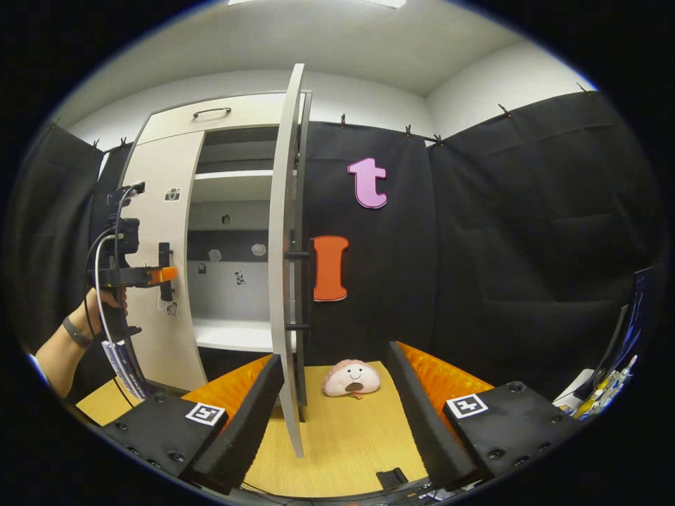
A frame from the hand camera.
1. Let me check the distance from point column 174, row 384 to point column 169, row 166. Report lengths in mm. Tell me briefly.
Best guess: 722 mm.
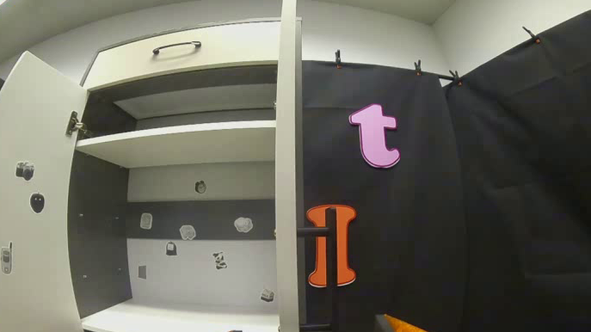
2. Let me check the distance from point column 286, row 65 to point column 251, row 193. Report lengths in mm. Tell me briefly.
Best guess: 568 mm.
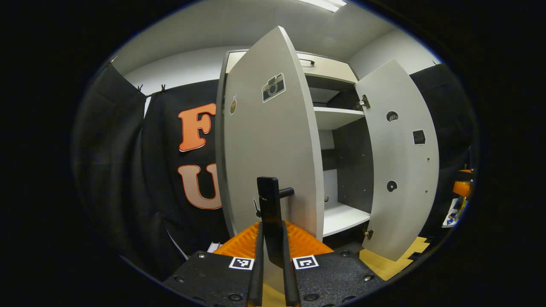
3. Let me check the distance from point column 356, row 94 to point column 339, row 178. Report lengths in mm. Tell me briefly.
Best guess: 484 mm.
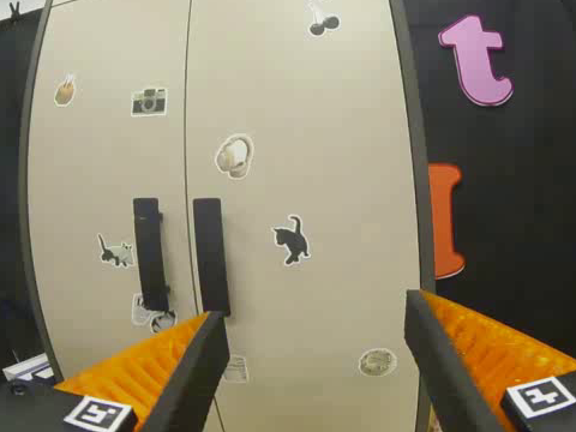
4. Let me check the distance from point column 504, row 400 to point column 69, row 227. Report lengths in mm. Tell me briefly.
Best guess: 535 mm.
